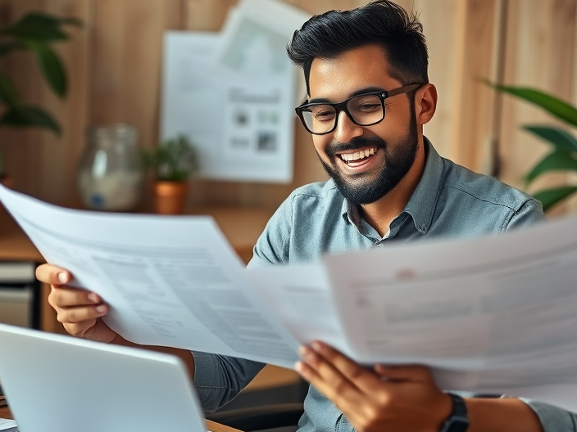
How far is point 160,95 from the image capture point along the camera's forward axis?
3460 millimetres

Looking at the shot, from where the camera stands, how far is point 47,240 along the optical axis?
1.29 metres

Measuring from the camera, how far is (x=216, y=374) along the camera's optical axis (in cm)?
170

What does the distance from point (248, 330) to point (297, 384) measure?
2232 mm

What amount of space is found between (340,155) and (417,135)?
0.44 feet

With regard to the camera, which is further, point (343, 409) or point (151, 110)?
point (151, 110)

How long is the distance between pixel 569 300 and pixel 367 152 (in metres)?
0.70

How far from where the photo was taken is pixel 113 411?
3.72ft

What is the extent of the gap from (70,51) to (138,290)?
7.54ft

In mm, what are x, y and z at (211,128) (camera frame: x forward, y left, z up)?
(3455, 248, 282)

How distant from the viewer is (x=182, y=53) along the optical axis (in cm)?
342

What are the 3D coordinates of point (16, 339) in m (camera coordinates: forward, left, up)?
(1.18, 0.30, -0.14)

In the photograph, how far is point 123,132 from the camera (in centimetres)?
323

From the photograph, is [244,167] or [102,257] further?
[244,167]

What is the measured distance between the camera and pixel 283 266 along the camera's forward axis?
3.33 ft

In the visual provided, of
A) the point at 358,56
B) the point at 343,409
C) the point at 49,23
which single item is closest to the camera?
the point at 343,409

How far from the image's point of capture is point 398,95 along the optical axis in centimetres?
170

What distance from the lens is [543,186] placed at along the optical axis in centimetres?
358

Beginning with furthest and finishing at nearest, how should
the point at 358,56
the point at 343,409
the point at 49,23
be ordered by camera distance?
the point at 49,23, the point at 358,56, the point at 343,409

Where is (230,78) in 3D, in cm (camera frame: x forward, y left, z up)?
(345, 18, 44)

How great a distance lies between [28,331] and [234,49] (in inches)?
93.0

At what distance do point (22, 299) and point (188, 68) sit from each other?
0.99m
